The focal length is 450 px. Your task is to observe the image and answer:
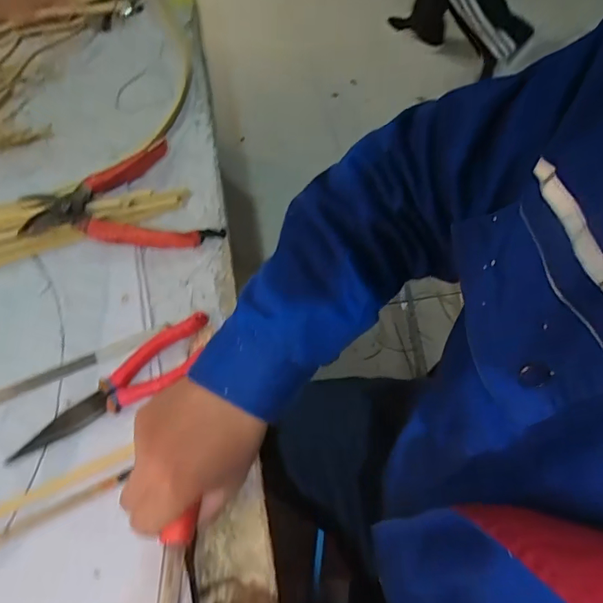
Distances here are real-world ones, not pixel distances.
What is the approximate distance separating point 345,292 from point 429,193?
3.67 inches

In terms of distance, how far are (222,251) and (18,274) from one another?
7.96 inches

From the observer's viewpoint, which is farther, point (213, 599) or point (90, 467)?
point (90, 467)

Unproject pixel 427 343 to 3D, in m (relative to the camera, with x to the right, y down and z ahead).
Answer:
(0.331, 0.111, 1.171)

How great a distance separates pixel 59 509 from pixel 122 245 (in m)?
0.249

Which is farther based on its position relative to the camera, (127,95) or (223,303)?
(127,95)

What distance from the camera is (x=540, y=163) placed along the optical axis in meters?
0.256

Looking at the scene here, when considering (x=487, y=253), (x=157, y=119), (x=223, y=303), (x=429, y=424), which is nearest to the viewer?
(x=487, y=253)

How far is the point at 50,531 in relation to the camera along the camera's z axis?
1.116 feet

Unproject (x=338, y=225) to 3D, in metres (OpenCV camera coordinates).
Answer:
(0.027, -0.055, 0.324)

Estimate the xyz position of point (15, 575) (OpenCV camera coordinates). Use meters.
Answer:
(-0.210, 0.201, 0.328)

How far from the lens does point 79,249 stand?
45.9cm

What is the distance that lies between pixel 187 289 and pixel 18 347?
0.528 ft

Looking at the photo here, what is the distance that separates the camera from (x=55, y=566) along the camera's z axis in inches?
13.01

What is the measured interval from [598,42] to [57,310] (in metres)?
0.461

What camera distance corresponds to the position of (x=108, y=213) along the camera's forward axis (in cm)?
48.6

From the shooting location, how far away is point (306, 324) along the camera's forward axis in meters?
0.328

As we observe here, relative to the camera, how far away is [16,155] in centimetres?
53.0

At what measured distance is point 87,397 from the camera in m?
0.390

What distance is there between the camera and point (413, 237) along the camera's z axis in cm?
34.2

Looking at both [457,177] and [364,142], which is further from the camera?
[364,142]

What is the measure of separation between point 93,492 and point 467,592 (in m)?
0.278

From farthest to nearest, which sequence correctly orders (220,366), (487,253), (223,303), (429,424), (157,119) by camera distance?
(157,119), (223,303), (429,424), (220,366), (487,253)
